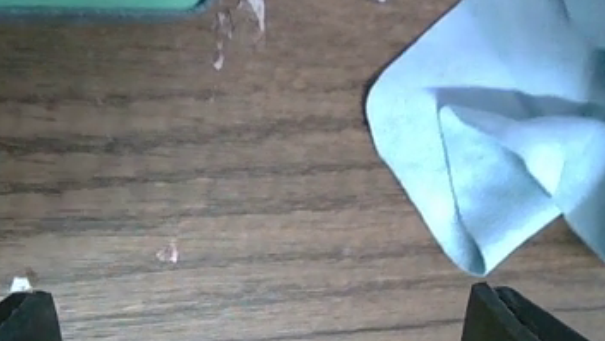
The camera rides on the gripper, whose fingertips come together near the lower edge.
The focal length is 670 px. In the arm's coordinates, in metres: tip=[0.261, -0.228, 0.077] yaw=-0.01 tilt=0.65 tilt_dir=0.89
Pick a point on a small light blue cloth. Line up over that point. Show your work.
Small light blue cloth: pixel (528, 112)
Spot straight below the gripper: (138, 252)
Error right in the picture ≈ 0.122 m
Error up in the picture ≈ 0.032 m
Picture right, in the arm's axes = (cos(yaw), sin(yaw)) = (cos(-0.01), sin(-0.01)) = (1.000, -0.010)
Picture up, in the arm's axes = (-sin(yaw), cos(yaw)) = (0.010, 1.000)
Move = error right × picture right + error up × picture up = 0.122 × (1.000, -0.010) + 0.032 × (0.010, 1.000) = (0.122, 0.031) m
New position = tip + move = (0.261, -0.228) + (0.122, 0.031) = (0.383, -0.197) m
Length of the move = √(0.122² + 0.031²) = 0.126 m
Lined up before moving (within 0.02 m)? 0.126 ≥ 0.02, so no
